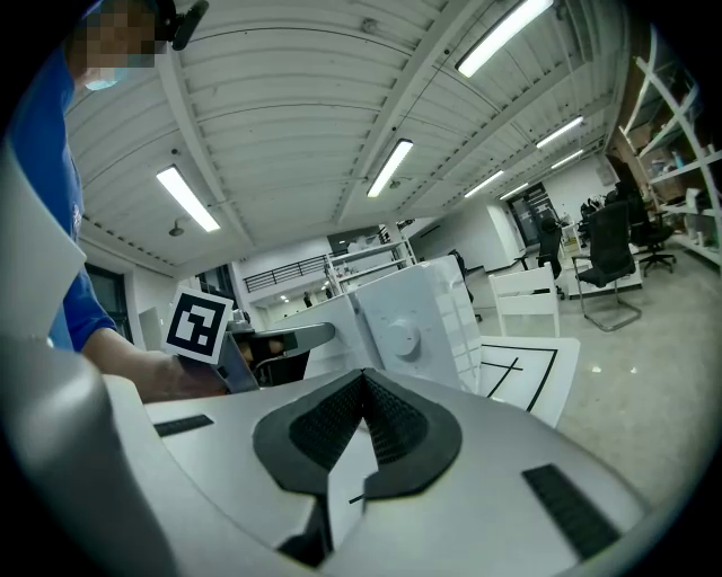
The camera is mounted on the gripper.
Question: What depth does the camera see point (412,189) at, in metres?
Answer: It's about 3.619 metres away.

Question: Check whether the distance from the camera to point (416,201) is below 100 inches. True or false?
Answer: false

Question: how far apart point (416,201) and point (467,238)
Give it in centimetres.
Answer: 224.7 centimetres

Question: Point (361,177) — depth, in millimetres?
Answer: Approximately 2376 millimetres.

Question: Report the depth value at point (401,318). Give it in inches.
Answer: About 7.5 inches from the camera.

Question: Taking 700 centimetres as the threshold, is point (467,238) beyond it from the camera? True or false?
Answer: false

